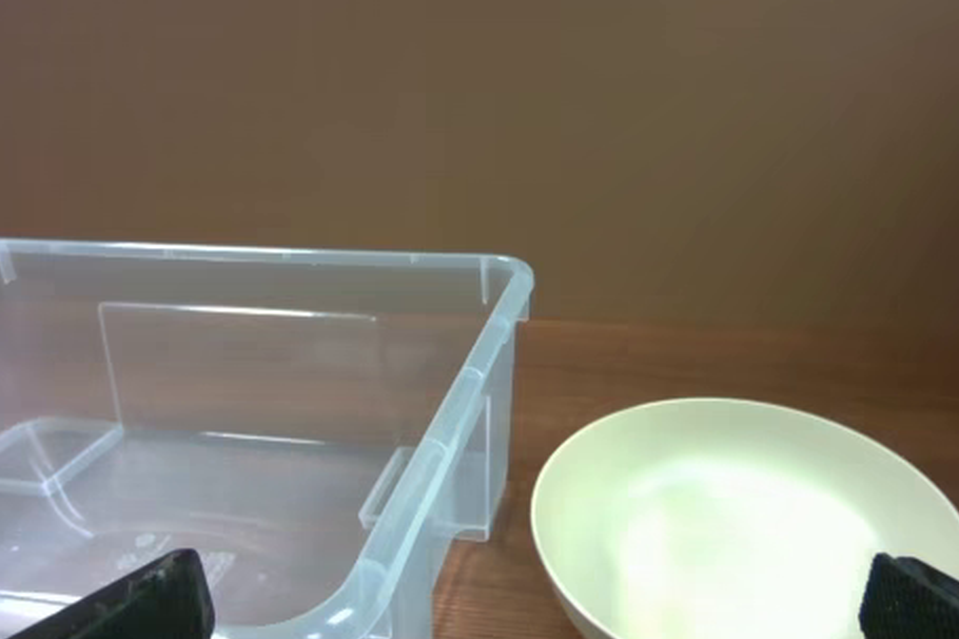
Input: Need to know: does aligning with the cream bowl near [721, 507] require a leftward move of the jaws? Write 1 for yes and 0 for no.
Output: 0
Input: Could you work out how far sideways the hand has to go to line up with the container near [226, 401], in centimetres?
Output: 22.0 cm to the left
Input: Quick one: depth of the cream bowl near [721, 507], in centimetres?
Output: 39.4 cm
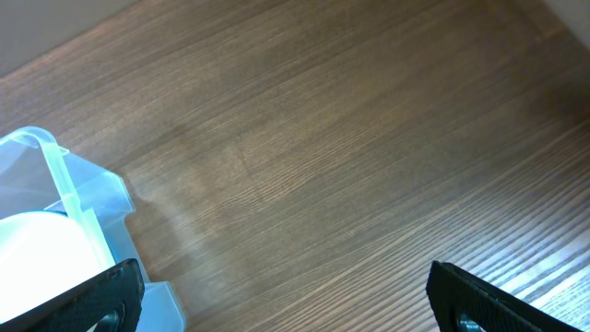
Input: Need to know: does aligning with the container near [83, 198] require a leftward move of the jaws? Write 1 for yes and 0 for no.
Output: 1
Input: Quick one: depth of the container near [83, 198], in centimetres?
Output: 29.6 cm
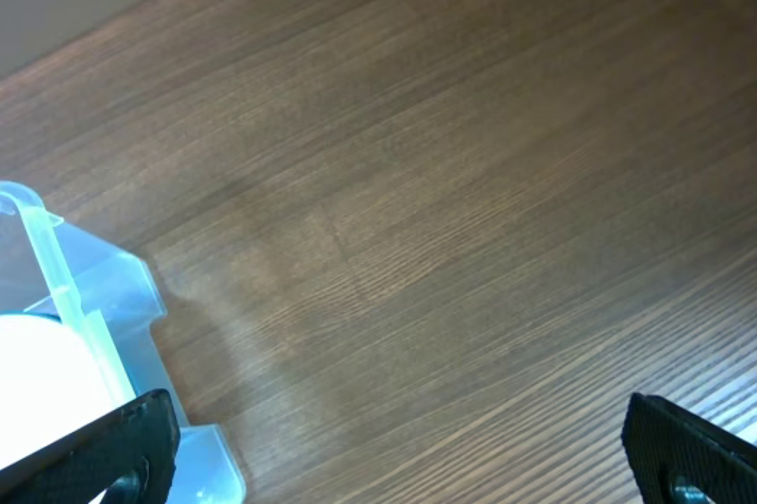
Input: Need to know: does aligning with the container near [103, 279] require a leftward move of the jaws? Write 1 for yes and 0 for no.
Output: 1
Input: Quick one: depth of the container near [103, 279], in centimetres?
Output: 33.4 cm
